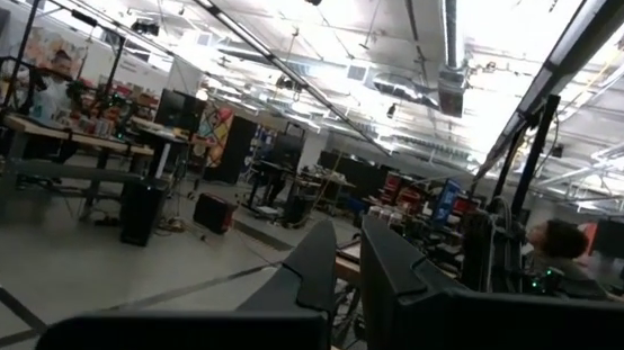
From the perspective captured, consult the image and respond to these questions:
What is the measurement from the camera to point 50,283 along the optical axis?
233.6 centimetres

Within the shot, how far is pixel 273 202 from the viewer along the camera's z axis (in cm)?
621.5

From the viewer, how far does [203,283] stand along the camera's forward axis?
10.374 feet

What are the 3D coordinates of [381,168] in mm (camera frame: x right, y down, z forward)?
(1131, -111, 6034)

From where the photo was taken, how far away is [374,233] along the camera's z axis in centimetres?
9.3

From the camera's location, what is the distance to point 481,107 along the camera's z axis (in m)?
5.622

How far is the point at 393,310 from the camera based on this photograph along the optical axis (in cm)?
6.4

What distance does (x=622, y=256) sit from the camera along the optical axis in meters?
3.316

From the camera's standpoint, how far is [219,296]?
3.027 metres

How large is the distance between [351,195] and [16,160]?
174.92 inches

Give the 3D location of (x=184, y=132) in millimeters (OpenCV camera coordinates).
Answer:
(-1709, -571, 4814)

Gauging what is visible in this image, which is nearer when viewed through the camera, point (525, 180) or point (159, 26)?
point (525, 180)

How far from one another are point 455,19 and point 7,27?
4.569 m

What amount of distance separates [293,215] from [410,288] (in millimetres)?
6011

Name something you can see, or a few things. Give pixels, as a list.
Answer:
- person (558, 244)

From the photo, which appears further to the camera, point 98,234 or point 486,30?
point 486,30

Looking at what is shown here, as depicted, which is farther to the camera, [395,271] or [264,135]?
[264,135]

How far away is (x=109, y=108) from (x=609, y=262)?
4956 millimetres
